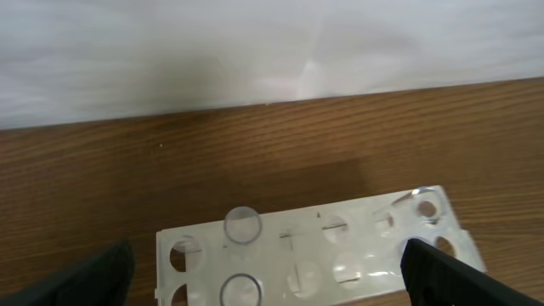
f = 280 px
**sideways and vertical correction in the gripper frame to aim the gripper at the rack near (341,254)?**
right by 1.6 inches, then down by 1.8 inches

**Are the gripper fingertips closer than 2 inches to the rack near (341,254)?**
nope

